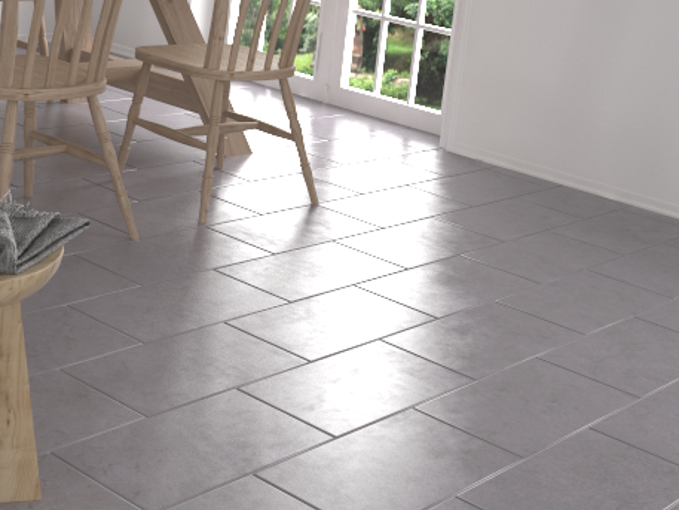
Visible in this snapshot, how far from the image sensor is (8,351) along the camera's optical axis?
2.31 meters

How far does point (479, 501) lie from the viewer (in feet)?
8.48

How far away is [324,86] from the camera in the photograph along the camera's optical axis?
19.9ft

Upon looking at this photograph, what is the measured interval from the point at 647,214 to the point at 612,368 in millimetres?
1582

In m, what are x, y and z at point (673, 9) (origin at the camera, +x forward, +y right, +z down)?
(4.65, 1.20, -0.88)

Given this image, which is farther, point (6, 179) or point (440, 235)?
point (440, 235)

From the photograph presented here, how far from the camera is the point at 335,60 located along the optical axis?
236 inches

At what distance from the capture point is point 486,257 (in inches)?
160

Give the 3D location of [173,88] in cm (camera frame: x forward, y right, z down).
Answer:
(498, -63, -63)

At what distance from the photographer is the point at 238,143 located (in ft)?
16.3

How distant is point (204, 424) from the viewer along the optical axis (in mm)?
2776

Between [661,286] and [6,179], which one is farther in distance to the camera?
[661,286]

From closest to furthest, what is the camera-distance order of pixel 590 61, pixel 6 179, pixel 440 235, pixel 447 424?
pixel 447 424 < pixel 6 179 < pixel 440 235 < pixel 590 61

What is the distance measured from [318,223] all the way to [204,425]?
154 centimetres

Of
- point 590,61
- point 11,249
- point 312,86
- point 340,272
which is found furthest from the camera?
point 312,86

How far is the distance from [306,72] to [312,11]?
289 mm

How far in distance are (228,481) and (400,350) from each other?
833 mm

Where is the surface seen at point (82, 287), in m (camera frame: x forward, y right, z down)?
(3.46, -0.67, 0.08)

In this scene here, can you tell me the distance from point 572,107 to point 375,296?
172 centimetres

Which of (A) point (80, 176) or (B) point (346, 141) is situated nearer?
(A) point (80, 176)

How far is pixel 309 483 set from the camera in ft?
8.47

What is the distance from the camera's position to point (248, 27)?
6.35 meters

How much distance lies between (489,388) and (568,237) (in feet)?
4.60
